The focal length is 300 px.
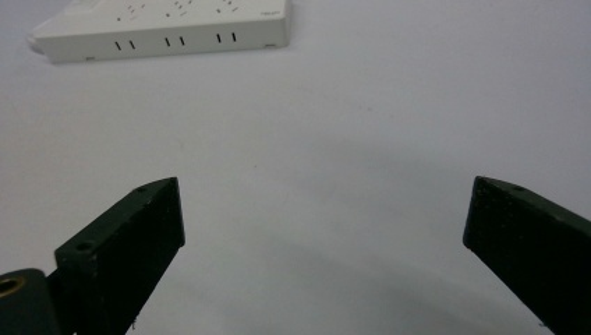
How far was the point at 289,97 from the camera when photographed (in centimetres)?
20.7

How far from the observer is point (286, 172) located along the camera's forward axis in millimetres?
165

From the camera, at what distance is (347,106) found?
19.4cm

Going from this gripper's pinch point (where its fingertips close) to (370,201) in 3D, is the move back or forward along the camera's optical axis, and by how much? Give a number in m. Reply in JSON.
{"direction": "forward", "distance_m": 0.036}

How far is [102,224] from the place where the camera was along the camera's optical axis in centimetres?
6.5

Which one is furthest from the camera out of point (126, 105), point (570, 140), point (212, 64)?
point (212, 64)

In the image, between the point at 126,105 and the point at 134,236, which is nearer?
the point at 134,236

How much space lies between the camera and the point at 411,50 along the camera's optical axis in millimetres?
229

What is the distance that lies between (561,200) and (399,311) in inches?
3.74

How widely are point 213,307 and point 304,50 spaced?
0.20m

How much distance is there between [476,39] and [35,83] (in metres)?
0.36

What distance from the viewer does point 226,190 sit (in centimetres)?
16.1

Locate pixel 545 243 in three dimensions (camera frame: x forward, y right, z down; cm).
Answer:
(6.8, 5.7, 1.7)

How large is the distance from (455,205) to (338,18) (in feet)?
0.67

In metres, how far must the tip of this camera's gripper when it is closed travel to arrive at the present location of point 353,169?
0.05

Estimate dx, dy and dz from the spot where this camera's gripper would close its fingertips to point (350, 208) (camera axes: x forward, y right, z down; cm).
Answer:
(3.4, 1.8, 1.3)

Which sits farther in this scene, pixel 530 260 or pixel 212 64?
pixel 212 64

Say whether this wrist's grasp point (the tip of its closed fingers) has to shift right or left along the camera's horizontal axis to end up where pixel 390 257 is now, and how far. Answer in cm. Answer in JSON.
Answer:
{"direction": "right", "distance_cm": 3.2}

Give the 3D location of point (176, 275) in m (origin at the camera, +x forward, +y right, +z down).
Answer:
(0.133, -0.052, 0.048)

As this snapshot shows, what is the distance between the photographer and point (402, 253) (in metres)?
0.13

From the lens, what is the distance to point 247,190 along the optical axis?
6.29 inches

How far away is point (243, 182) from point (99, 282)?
0.11 metres

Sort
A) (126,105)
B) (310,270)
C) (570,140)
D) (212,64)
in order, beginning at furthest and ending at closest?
1. (212,64)
2. (126,105)
3. (570,140)
4. (310,270)

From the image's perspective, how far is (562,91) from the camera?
18.5cm

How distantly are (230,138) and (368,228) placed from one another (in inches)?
3.84

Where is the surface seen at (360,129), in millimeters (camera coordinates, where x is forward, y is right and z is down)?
(180, 39, -23)

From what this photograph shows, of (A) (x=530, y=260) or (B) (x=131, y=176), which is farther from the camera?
(B) (x=131, y=176)
